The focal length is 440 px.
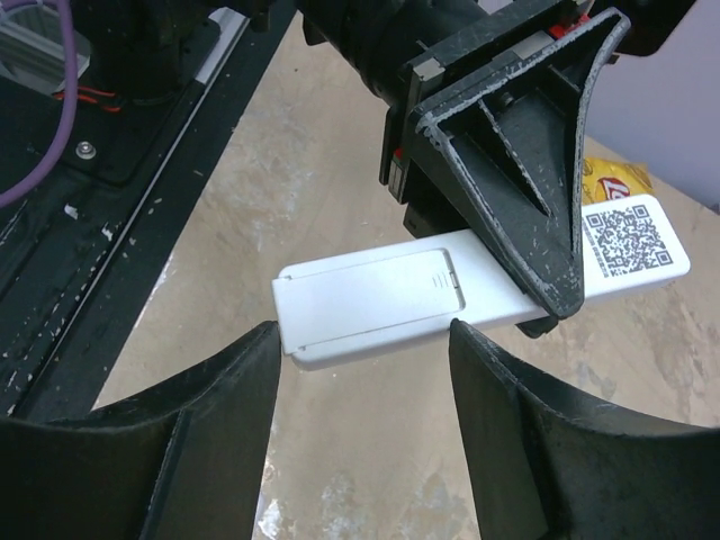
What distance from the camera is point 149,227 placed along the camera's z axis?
0.361 meters

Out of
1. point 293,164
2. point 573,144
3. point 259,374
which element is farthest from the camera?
point 293,164

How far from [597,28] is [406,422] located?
12.06 inches

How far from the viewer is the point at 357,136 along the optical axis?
457 mm

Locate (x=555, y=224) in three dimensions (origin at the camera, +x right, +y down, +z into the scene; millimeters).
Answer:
(65, -18, 155)

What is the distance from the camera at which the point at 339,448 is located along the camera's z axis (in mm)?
346

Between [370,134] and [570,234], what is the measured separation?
34.5 cm

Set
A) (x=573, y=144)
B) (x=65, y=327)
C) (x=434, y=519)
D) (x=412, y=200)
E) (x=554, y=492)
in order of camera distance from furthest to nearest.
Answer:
(x=434, y=519) > (x=65, y=327) > (x=412, y=200) > (x=573, y=144) > (x=554, y=492)

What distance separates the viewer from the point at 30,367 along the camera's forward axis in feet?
0.936

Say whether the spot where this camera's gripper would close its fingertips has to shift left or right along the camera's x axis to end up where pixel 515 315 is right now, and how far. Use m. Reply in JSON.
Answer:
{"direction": "right", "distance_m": 0.052}

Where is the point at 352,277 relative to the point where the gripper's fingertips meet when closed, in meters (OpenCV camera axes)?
(-0.004, -0.018, 0.002)

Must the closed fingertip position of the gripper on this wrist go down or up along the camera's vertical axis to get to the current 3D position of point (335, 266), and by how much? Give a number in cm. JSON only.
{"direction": "up", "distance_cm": 2.2}

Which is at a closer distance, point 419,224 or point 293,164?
point 419,224

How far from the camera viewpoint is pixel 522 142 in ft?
0.538

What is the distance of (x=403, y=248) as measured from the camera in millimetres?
157

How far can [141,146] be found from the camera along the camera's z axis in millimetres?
356

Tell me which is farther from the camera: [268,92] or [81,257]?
[268,92]

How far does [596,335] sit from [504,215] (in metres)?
0.408

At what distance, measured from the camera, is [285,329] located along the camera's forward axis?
14.4cm

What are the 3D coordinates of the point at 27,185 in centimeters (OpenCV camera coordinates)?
(-21.8, -5.9, 27.9)

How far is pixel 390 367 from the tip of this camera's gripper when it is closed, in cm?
24.5

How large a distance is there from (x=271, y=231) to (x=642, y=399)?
44.1cm

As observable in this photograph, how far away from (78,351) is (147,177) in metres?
0.145

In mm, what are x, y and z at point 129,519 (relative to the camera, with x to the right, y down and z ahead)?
(-32, 33, 59)

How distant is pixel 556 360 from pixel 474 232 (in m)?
0.353

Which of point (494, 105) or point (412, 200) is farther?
point (412, 200)

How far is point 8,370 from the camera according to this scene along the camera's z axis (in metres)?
0.280
